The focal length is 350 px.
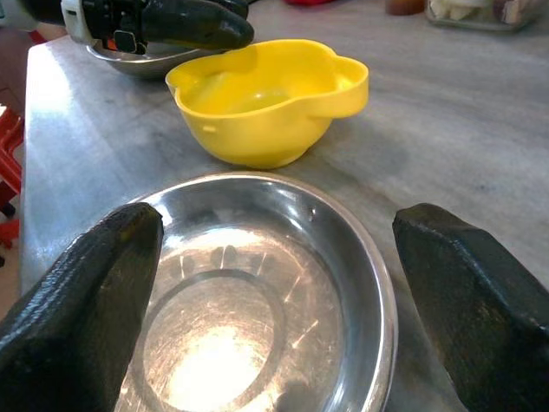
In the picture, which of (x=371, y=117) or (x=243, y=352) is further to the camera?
(x=371, y=117)

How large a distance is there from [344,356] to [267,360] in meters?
0.032

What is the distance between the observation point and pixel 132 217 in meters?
0.083

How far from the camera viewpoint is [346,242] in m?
0.154

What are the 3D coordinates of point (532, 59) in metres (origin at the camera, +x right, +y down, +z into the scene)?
(0.195, -0.111, 0.266)

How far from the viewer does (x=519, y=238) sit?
0.162m

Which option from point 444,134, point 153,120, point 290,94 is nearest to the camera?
point 444,134

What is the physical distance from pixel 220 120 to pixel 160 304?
104mm

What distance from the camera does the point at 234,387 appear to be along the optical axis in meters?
0.141

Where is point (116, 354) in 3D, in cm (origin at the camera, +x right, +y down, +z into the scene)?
(-3.1, 2.9, 6.8)

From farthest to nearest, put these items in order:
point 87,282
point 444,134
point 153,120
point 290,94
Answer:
point 153,120 → point 290,94 → point 444,134 → point 87,282

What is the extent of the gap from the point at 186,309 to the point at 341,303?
0.077 meters

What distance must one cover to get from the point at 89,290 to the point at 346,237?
11.3 cm

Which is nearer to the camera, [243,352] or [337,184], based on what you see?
[243,352]

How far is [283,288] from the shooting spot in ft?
0.539

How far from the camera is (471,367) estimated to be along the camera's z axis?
0.066 meters

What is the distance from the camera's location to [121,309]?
71 millimetres

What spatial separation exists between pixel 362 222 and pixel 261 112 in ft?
0.266

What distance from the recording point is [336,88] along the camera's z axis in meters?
0.244

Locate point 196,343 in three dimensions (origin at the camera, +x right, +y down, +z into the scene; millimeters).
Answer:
(-35, 62, 159)

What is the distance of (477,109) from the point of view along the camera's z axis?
0.237 meters

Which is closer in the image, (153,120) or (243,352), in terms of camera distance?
(243,352)

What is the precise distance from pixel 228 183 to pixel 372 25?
297 mm
